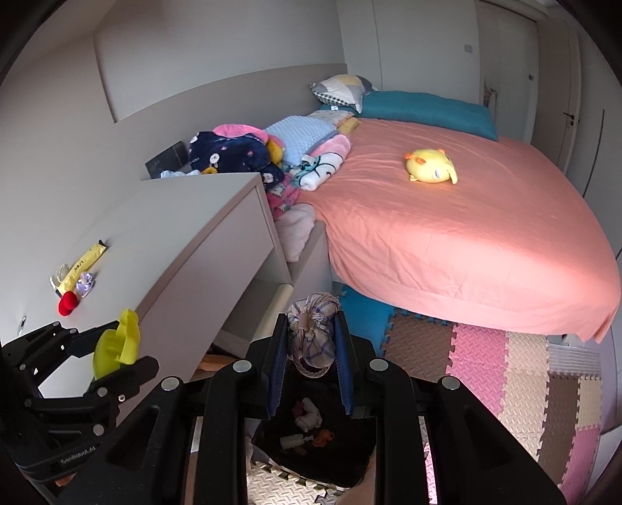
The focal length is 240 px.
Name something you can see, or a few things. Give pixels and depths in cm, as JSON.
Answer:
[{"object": "dark trash bin", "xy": [315, 447], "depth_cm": 62.7}]

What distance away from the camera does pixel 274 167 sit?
2.265 feet

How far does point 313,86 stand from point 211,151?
126.5cm

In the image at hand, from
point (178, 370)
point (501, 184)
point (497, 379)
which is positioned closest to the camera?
point (178, 370)

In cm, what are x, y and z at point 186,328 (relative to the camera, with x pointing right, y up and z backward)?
(-18.7, -10.0, -31.6)

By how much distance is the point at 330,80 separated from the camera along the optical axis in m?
1.468

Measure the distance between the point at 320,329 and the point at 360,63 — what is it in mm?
2969

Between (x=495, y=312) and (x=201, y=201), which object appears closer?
(x=201, y=201)

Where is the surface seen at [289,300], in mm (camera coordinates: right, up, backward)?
(-56, -103, -637)

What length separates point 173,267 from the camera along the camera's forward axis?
0.280 metres

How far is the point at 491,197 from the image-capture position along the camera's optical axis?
28.32 inches

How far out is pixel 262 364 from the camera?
8.0 cm

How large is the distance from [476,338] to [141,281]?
44.52 inches

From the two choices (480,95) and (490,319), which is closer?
(490,319)

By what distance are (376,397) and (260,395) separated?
3.7 centimetres

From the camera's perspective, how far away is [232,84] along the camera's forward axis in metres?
0.813

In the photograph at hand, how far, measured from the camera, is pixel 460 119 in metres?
1.252

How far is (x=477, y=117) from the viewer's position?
47.52 inches
